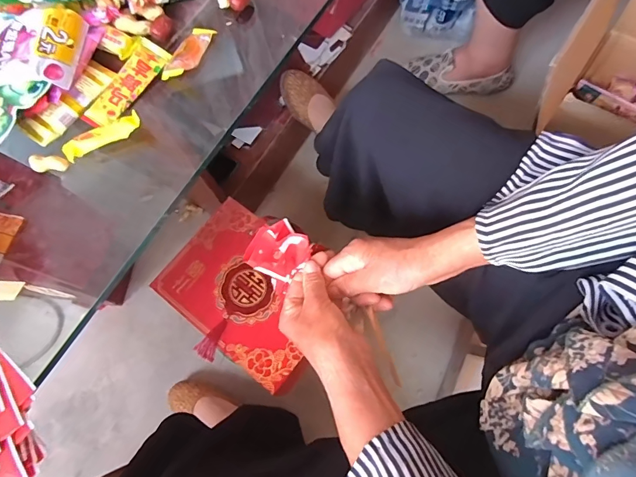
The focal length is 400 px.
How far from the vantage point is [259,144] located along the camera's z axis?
2.690ft

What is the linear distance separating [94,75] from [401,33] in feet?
2.673

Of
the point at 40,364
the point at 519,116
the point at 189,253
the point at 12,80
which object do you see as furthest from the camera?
the point at 519,116

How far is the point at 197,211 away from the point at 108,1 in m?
0.503

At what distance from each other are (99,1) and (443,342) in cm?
71.6

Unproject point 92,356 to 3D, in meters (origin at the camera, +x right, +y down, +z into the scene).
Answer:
(-0.453, 0.236, 0.800)

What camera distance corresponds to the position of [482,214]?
1.103 feet

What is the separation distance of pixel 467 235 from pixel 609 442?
16.4 centimetres

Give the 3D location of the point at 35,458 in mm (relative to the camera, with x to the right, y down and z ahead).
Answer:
(-212, 166, 300)

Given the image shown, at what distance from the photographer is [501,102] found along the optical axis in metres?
0.919

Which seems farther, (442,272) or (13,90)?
(13,90)

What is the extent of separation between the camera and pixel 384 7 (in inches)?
39.92

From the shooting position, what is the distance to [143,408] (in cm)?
74.7

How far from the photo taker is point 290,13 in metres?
0.822

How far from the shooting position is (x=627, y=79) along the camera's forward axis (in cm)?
71.6

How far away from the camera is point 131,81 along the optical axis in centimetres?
41.1

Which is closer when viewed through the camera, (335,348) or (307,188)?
(335,348)

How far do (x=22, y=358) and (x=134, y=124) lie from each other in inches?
24.94

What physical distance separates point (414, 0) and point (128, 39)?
0.755 m

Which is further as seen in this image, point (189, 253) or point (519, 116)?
point (519, 116)

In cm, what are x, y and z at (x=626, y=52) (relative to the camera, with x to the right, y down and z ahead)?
(53.3, -32.1, 68.8)

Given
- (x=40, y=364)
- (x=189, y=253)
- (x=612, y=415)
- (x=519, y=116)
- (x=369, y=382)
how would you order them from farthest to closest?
1. (x=519, y=116)
2. (x=40, y=364)
3. (x=189, y=253)
4. (x=369, y=382)
5. (x=612, y=415)

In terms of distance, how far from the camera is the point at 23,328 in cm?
78.7
